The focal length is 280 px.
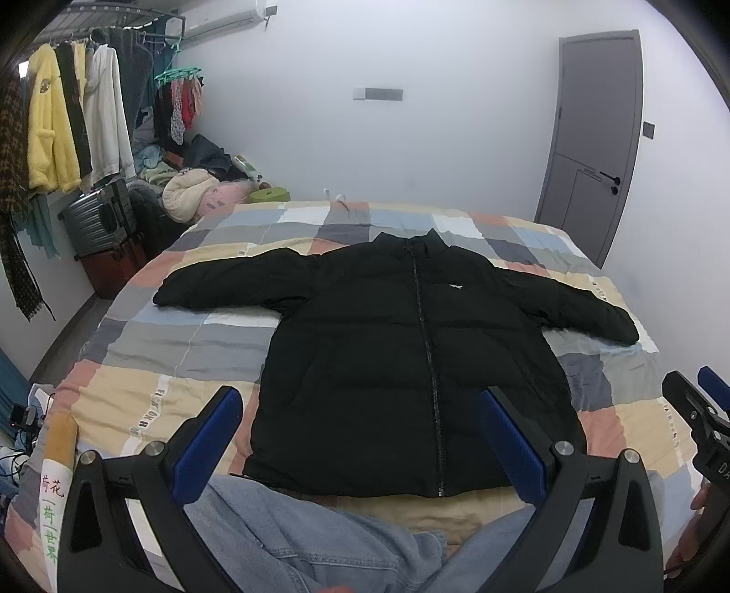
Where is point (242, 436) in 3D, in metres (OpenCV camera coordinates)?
(-0.188, 0.211, 0.390)

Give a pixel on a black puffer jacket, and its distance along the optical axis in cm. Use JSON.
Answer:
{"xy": [402, 356], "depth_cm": 48.9}

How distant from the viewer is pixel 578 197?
4.452 ft

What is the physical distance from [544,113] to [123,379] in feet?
8.894

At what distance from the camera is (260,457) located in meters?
0.351

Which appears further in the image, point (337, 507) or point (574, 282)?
point (574, 282)

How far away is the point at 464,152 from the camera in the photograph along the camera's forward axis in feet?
5.733

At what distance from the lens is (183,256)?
2.712 ft

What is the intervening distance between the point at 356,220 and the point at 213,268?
1.896 ft

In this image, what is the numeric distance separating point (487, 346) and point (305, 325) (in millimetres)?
368

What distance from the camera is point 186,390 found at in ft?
1.464

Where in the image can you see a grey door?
(593, 137)

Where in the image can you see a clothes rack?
[179,27]

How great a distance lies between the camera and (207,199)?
63.02 inches

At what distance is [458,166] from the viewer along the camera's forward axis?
1.819 m

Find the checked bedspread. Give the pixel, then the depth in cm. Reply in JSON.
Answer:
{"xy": [151, 365], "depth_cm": 48.1}

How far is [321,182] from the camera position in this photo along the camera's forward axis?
197.6 cm

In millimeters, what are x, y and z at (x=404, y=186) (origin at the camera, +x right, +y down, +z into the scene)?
(342, -896, 1966)

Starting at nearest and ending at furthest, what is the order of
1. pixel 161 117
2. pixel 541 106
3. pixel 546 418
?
1. pixel 546 418
2. pixel 161 117
3. pixel 541 106

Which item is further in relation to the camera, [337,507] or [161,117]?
[161,117]

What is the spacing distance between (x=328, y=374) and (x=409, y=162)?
6.089ft
